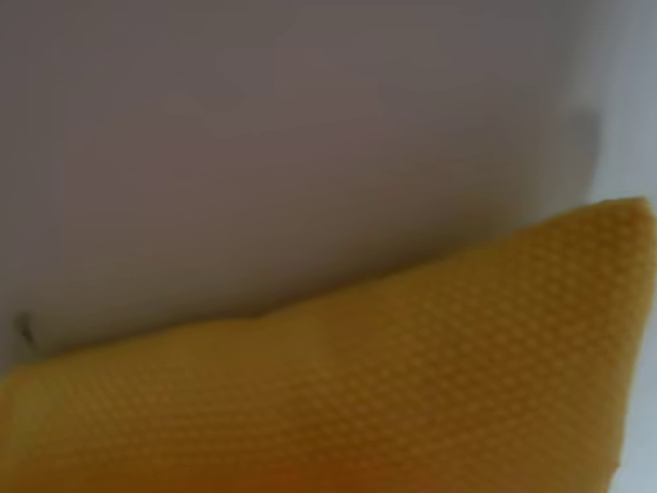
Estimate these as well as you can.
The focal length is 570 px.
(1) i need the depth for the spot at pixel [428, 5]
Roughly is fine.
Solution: about 5 cm
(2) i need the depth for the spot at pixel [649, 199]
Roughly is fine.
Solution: about 7 cm
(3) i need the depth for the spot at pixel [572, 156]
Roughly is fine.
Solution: about 7 cm
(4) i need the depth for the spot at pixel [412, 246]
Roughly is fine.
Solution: about 7 cm
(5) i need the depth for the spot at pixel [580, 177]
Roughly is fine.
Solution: about 7 cm
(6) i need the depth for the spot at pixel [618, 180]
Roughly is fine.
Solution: about 7 cm
